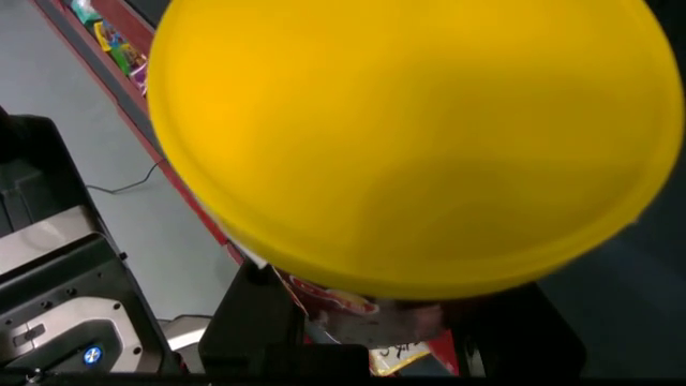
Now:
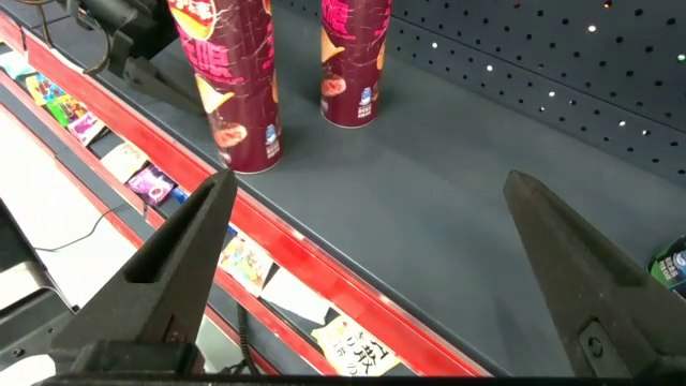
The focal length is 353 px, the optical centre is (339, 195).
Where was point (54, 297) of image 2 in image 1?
[104, 243]
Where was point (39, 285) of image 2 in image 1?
[91, 230]
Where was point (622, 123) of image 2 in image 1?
out of view
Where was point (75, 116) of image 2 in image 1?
[136, 64]
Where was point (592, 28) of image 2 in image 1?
out of view
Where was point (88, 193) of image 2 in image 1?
[145, 141]
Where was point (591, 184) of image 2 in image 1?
out of view
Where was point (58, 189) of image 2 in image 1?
[119, 134]
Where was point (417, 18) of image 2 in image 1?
out of view
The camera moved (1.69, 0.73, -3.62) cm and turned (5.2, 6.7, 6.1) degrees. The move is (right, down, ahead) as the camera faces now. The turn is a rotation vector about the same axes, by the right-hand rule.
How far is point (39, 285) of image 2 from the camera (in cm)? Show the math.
In image 1: (91, 230)
Lens distortion: small
Corrected for the turn = (91, 230) rotated by (-5.2, -6.7, -6.1) degrees = (26, 300)
Parallax in y = 300 - 285 = 15 px
Pixels from centre = 300 - 195 = 105 px
Depth = (focal length * move down - pixels from centre * move ahead) / parallax = (353 * 0.73 - 105 * (-3.62)) / 15 = (257.69 - (-380.1)) / 15 = 637.79 / 15 = 42.5 cm
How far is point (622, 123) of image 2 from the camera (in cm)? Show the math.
In image 1: out of view, so can't triangulate
Depth by eye: about 36.9 cm
